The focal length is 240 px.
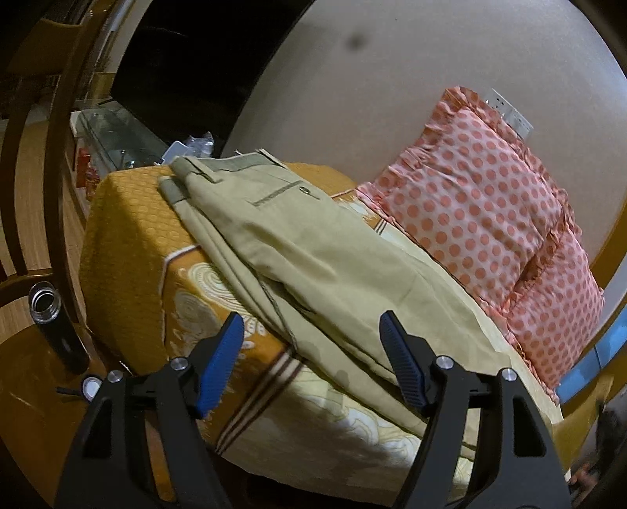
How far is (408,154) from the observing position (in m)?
0.542

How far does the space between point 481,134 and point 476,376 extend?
2.039 ft

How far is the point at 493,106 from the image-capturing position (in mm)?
424

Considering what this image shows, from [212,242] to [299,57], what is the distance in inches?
30.50

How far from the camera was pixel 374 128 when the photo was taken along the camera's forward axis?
23.47 inches

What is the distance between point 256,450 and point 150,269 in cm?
18.3

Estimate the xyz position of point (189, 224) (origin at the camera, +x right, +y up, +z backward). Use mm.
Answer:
(-91, 24, -162)

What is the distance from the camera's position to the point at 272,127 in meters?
0.709

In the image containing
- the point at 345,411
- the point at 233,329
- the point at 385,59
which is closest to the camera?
the point at 233,329

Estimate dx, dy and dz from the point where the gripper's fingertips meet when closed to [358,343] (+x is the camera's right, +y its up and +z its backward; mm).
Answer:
(29, -20, -14)

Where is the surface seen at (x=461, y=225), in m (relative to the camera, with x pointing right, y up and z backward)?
(0.331, 0.070, -0.461)

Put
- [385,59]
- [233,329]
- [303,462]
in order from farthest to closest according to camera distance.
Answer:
[385,59] > [303,462] > [233,329]

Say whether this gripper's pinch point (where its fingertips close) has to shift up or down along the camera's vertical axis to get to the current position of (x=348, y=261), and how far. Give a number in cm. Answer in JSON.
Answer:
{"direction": "up", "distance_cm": 3.1}

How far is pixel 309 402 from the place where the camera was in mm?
120

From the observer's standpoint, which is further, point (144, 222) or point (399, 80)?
point (399, 80)

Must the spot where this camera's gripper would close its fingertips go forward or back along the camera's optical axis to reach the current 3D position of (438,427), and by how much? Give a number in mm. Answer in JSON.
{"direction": "back", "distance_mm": 85}

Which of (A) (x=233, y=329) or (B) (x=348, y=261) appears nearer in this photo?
(A) (x=233, y=329)

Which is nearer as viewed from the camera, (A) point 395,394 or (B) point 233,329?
(B) point 233,329

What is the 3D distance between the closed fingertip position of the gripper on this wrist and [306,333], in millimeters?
15

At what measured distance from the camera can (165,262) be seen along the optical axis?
0.451 feet

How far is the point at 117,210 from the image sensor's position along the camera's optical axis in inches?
5.99

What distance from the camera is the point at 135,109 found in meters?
0.724

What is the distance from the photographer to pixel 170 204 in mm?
174

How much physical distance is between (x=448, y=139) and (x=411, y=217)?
0.228 m

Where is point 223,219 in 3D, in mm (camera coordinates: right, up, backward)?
(-64, 27, -163)

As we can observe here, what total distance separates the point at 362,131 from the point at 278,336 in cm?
64.3

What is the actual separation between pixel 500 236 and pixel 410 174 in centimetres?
26.8
